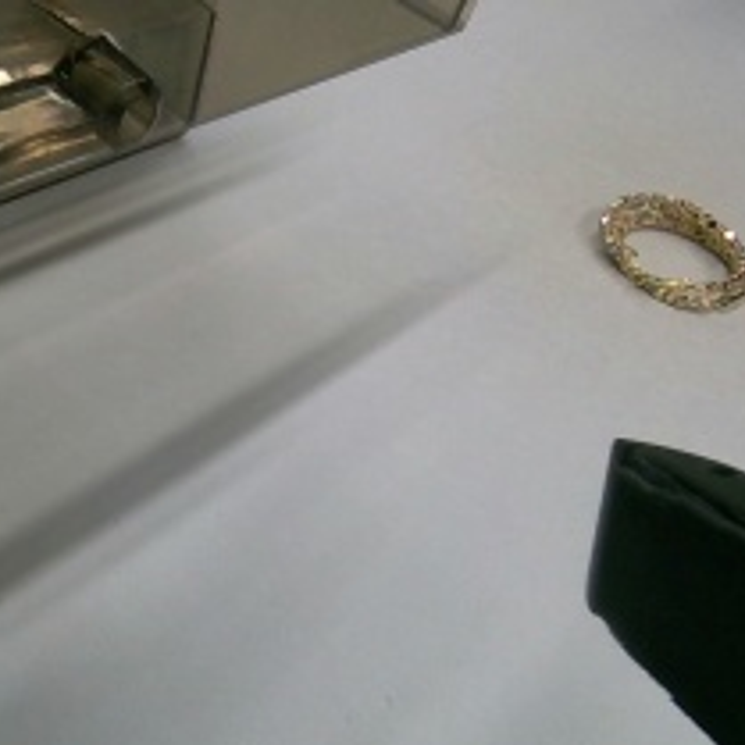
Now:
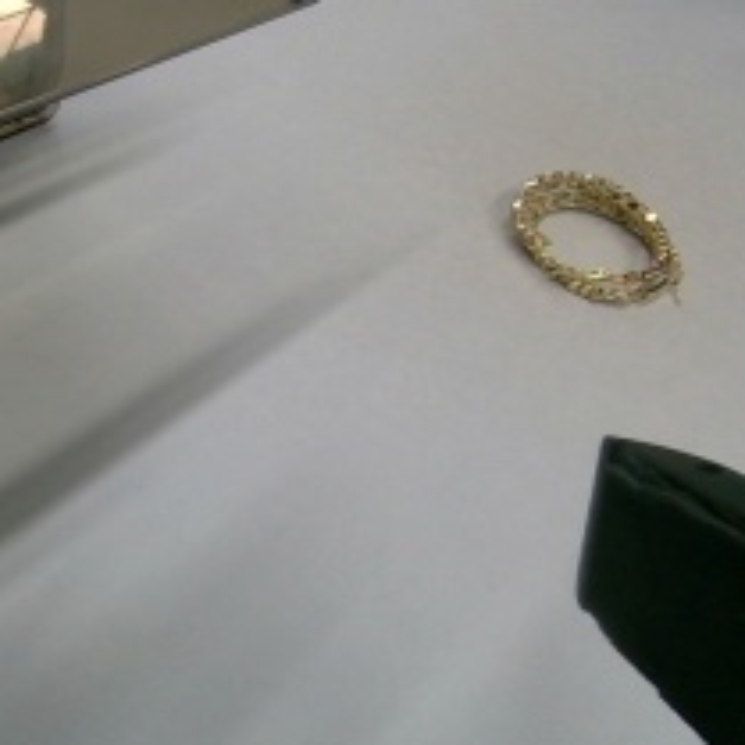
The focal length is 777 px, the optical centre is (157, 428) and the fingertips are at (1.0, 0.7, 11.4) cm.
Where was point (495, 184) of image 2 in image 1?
[583, 203]
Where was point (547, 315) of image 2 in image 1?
[634, 319]
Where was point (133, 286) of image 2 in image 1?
[268, 277]
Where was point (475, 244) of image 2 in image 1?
[568, 254]
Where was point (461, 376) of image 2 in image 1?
[560, 366]
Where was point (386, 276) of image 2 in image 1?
[488, 279]
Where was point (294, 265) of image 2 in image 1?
[405, 266]
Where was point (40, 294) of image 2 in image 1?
[189, 279]
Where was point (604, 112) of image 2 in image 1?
[679, 144]
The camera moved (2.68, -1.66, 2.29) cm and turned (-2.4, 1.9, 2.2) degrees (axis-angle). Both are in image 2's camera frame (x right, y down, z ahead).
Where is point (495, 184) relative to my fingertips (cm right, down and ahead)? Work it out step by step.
Same point in image 1: (583, 203)
Lens distortion: small
With the camera's turn undone = (583, 203) rotated by (2.4, -1.9, -2.2) degrees = (546, 156)
Parallax in x = 546 - 495 = 51 px
Pixels from centre = 546 - 157 = 389 px
Depth = (focal length * move right - pixels from centre * move ahead) / parallax = (777 * 2.68 - 389 * 2.29) / 51 = (2082.36 - 890.81) / 51 = 1191.55 / 51 = 23.4 cm
Right of the camera = (x - centre x) * depth / focal length = (495 - 157) * 23.4 / 777 = 10.2 cm
Down from the camera = (y - centre y) * depth / focal length = (184 - 428) * 23.4 / 777 = -7.3 cm
Offset = (right, down, depth) - fingertips = (10.2, -7.3, 23.4) - (1.0, 0.7, 11.4) = (9.2, -8.0, 12.0) cm
Between the fingers? no
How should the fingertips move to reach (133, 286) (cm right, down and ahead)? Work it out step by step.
Same point in image 1: (268, 277)
Lens distortion: small
With the camera's turn undone = (268, 277) rotated by (2.4, -1.9, -2.2) degrees = (236, 240)
Parallax in x = 236 - 133 = 103 px
Pixels from centre = 236 - 157 = 79 px
Depth = (focal length * move right - pixels from centre * move ahead) / parallax = (777 * 2.68 - 79 * 2.29) / 103 = (2082.36 - 180.91) / 103 = 1901.45 / 103 = 18.5 cm
Right of the camera = (x - centre x) * depth / focal length = (133 - 157) * 18.5 / 777 = -0.6 cm
Down from the camera = (y - centre y) * depth / focal length = (286 - 428) * 18.5 / 777 = -3.4 cm
Offset = (right, down, depth) - fingertips = (-0.6, -3.4, 18.5) - (1.0, 0.7, 11.4) = (-1.6, -4.1, 7.1) cm
Between the fingers? no
